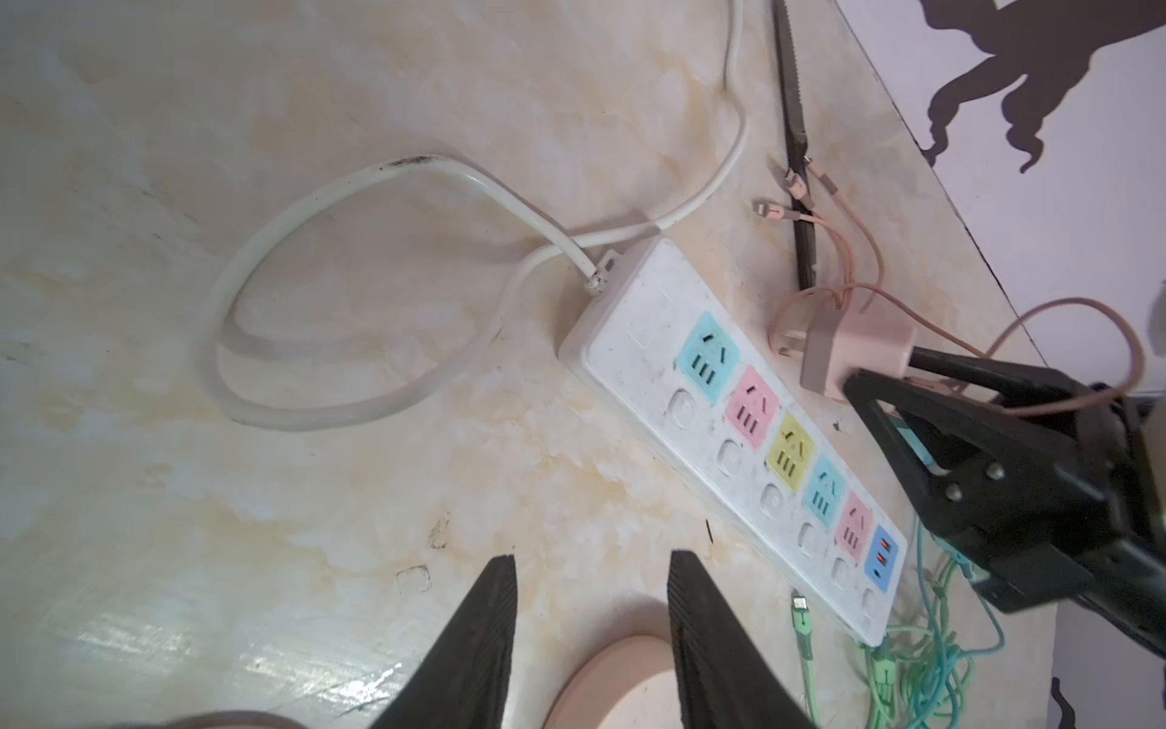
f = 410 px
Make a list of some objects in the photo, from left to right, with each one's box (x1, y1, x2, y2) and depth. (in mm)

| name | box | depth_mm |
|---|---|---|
| pink round object | [544, 636, 682, 729] | 187 |
| white power strip | [559, 236, 906, 645] | 197 |
| green usb cable | [791, 590, 820, 725] | 281 |
| teal cable | [864, 539, 1005, 729] | 333 |
| green usb cable | [865, 639, 898, 729] | 317 |

